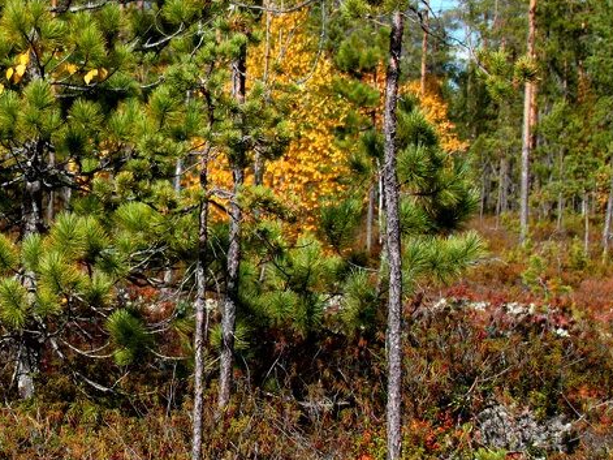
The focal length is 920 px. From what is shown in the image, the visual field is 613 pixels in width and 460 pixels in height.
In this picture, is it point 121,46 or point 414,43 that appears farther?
point 414,43

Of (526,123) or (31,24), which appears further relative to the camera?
(526,123)

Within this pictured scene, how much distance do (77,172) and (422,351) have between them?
3522mm

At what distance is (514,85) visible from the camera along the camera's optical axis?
6.06m

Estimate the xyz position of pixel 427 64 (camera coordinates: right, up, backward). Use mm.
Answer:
(5962, 8441, -48364)

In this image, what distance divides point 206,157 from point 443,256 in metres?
2.10

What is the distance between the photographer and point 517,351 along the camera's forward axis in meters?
9.20

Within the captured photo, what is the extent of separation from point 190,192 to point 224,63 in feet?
2.95

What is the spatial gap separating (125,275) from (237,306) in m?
1.12

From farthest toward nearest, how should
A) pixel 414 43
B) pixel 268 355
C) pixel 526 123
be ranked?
1. pixel 414 43
2. pixel 526 123
3. pixel 268 355

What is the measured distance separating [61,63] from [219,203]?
74.1 inches

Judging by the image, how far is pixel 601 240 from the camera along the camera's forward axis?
28230mm

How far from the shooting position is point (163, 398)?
839 centimetres

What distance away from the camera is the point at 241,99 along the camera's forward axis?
6304 mm

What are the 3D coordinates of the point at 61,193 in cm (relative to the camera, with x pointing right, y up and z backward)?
(-244, 36, -900)

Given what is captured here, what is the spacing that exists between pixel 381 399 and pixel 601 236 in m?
21.8

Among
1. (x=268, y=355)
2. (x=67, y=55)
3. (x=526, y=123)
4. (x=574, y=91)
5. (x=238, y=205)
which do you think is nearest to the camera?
(x=238, y=205)

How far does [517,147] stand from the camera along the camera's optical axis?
1407 inches

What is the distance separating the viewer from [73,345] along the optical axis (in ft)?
28.0

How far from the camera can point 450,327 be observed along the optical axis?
31.0 feet

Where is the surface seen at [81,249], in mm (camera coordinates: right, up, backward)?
(-1784, -163, -7195)

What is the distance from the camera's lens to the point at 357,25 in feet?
19.6
